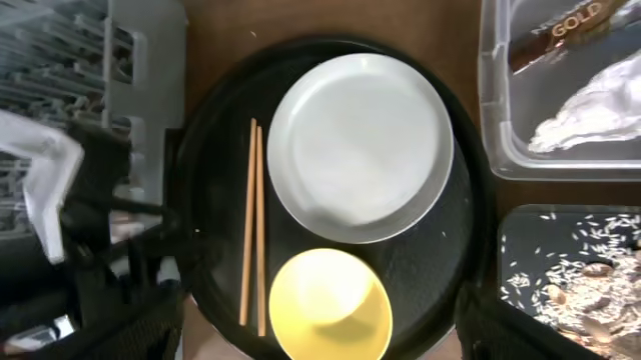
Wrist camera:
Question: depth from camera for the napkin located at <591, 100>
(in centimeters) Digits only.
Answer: 24.3

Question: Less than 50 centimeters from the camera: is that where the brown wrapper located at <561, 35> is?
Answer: Yes

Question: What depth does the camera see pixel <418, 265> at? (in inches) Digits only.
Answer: 12.4

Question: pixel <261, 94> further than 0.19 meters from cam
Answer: Yes

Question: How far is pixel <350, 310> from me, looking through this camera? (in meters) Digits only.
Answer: 0.336

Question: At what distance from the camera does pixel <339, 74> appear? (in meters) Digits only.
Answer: 0.339

